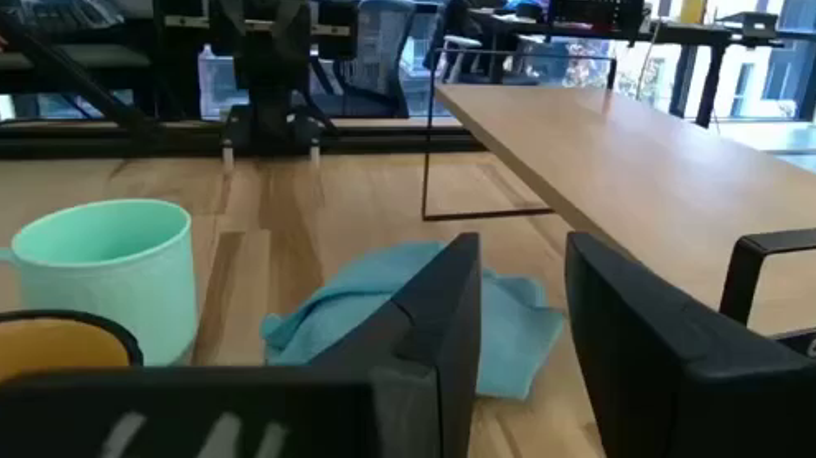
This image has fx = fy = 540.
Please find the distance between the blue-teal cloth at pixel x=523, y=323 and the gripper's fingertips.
280mm
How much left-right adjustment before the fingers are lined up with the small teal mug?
199mm left
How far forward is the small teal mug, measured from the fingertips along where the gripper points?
155mm
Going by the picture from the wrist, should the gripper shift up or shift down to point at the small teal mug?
down
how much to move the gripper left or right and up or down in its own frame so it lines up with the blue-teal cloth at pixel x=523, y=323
19mm right; 179mm down
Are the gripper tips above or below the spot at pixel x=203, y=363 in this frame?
above
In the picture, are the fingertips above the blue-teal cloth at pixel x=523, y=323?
yes
